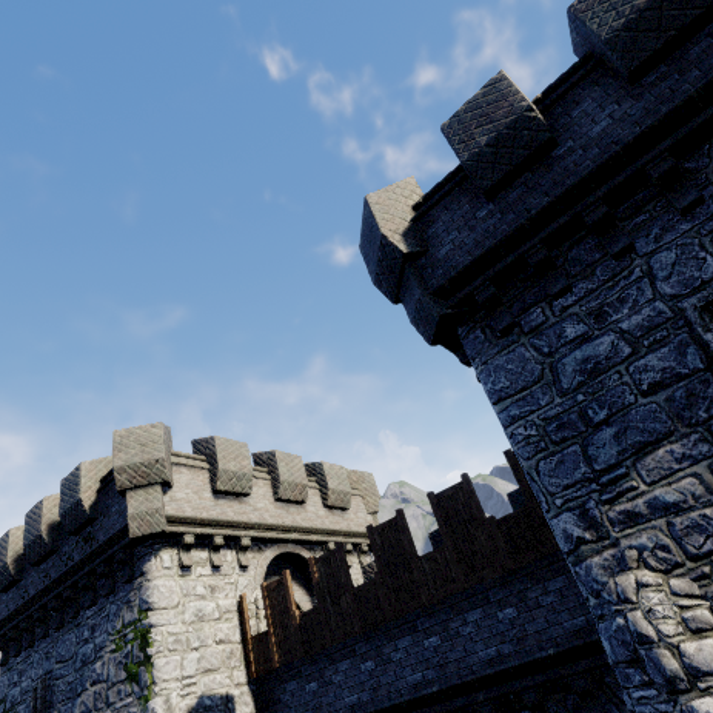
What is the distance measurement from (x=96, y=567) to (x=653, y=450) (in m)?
14.4

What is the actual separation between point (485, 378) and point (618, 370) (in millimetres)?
2085

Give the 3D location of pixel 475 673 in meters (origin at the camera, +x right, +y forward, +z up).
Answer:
(2.39, 9.26, -6.38)

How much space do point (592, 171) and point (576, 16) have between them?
2650 mm

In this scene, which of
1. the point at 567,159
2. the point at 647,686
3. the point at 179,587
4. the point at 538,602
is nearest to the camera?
the point at 647,686

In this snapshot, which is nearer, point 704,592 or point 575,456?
point 704,592

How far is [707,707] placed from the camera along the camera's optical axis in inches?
192

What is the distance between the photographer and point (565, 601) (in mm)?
8744

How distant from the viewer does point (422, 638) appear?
10228 mm

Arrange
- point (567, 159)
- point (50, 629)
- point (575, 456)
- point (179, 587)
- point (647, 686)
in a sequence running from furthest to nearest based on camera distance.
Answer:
point (50, 629) → point (179, 587) → point (567, 159) → point (575, 456) → point (647, 686)

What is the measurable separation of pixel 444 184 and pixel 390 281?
2.07m

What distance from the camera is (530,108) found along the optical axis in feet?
27.3

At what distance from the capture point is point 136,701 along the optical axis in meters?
11.4

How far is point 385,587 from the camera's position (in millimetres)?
10900

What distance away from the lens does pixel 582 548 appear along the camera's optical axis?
253 inches

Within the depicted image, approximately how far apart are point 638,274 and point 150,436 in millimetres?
12625

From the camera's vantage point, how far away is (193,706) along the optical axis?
36.9 feet

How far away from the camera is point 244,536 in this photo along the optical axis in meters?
15.0

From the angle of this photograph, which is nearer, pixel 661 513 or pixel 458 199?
pixel 661 513

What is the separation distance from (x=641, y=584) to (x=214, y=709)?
10.9 metres

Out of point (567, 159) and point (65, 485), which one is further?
point (65, 485)

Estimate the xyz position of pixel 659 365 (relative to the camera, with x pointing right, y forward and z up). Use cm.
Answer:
(416, 664, -15)

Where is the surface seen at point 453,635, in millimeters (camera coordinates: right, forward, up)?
(2063, 9832, -5905)
